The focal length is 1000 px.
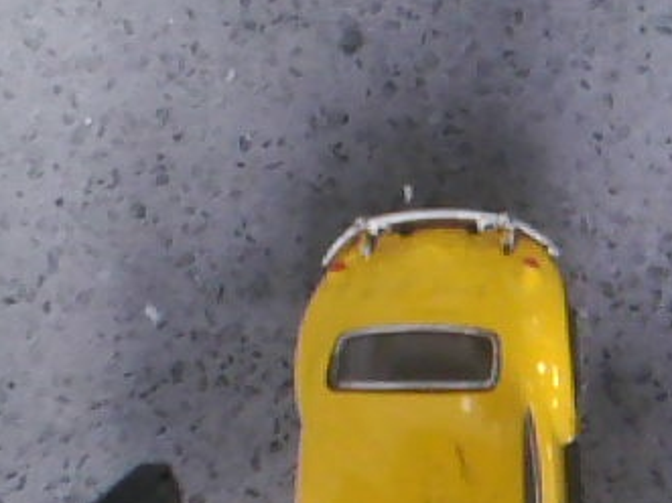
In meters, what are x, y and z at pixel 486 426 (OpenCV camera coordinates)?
(0.020, 0.024, 0.133)

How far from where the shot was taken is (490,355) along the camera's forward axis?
0.137m

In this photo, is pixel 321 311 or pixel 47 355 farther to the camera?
pixel 47 355

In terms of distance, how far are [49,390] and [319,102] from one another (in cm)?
7.4

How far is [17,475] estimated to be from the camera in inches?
7.58

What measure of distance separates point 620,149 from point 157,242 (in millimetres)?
84

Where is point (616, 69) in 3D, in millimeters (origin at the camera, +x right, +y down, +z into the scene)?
(46, -30, 164)

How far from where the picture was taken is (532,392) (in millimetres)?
136

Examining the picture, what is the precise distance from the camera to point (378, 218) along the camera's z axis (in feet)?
0.531

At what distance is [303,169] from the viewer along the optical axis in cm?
17.8

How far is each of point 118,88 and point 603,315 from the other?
9.6 centimetres

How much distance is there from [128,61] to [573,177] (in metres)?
0.083

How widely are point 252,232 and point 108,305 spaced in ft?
0.102

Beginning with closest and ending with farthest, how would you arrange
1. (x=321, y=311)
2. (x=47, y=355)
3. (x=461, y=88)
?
(x=321, y=311), (x=461, y=88), (x=47, y=355)

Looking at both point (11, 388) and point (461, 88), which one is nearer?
point (461, 88)

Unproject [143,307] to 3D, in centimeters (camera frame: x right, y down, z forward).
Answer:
(-3.5, 1.0, 18.6)

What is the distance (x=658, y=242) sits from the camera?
0.160 m

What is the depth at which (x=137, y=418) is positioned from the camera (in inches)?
7.32

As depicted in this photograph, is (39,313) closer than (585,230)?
No

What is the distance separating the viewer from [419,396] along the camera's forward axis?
0.136m

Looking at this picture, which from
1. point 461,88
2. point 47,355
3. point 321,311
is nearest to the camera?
point 321,311

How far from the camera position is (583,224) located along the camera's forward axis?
16.4 centimetres
